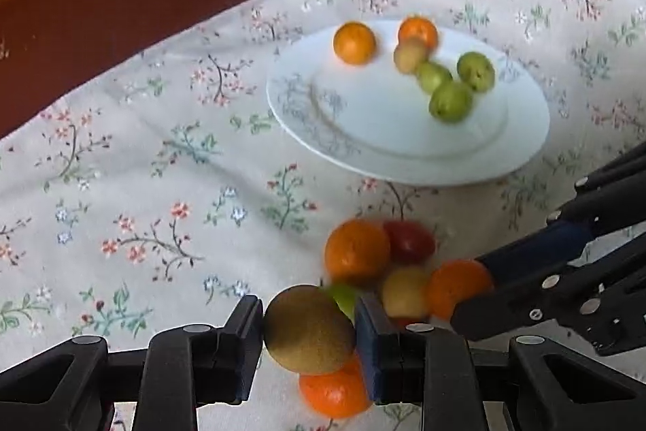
- Suppose the robot picks up the orange seen at (456, 280), then the tan round fruit seen at (305, 330). Which way does its hand move between the picks, left or right?
- Left
- The orange seen at (456, 280) sits toward which compass direction, west or east, if this photo was taken with the camera level and looking north?
- East
